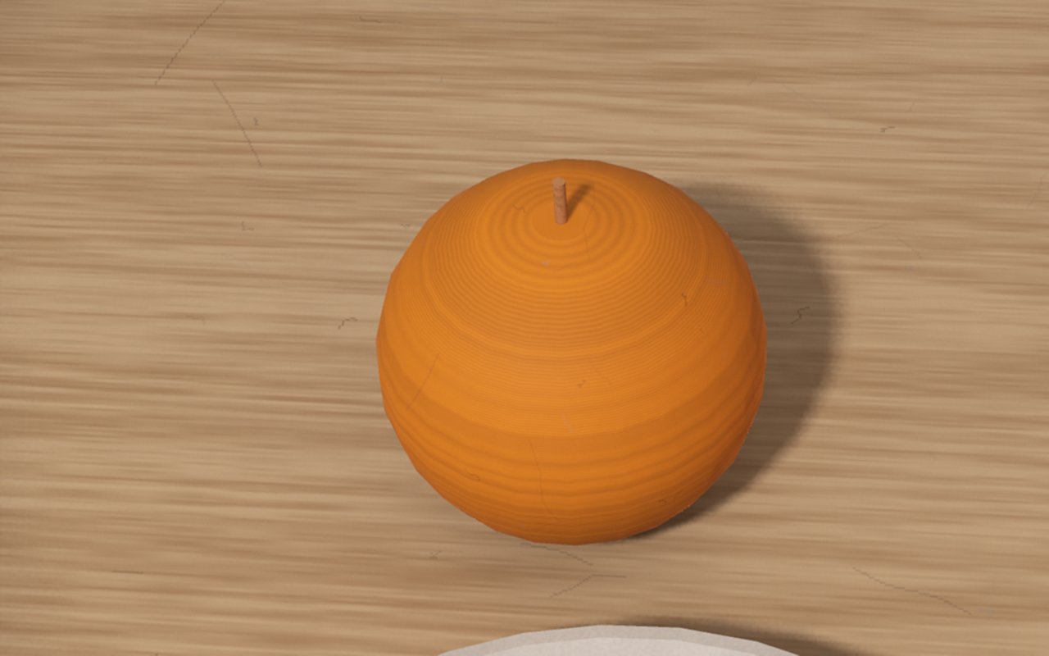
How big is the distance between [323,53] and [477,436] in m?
0.19

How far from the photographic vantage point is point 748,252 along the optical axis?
608 millimetres

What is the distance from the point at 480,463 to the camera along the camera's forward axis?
0.51 m

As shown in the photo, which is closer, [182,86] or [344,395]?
[344,395]

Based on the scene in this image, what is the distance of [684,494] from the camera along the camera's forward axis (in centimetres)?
52.2

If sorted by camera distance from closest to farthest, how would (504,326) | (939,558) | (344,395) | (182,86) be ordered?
(504,326) → (939,558) → (344,395) → (182,86)

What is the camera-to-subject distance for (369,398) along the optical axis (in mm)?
584

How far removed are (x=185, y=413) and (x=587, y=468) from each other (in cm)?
11.8

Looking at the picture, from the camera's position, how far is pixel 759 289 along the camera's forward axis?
1.967 feet

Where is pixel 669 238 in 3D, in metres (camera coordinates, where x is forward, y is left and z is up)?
(0.513, -0.028, 0.018)

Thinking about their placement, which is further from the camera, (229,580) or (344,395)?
(344,395)

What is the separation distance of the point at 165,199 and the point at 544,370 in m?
0.17

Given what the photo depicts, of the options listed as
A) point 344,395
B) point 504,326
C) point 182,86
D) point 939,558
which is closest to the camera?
point 504,326

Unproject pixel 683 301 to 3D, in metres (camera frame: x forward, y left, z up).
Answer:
(0.507, -0.031, 0.005)

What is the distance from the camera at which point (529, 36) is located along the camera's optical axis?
2.194 ft

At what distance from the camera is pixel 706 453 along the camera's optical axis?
0.52 metres

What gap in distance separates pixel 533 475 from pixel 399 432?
0.03m

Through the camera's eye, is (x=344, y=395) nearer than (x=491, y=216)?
No

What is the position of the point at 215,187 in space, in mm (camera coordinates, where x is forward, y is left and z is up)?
(636, 75, 34)

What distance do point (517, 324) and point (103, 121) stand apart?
19.3cm

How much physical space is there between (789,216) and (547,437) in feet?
0.45

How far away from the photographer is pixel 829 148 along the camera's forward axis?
63.2cm

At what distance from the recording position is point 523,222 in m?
0.51
